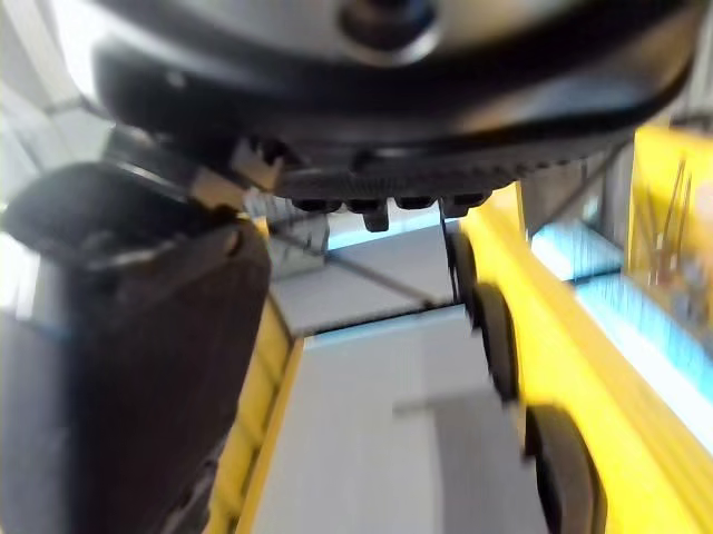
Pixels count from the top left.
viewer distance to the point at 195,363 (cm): 6.2
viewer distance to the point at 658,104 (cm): 5.2
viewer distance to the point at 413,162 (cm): 6.2
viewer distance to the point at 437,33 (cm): 4.3
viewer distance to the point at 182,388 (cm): 6.1
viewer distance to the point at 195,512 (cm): 7.6
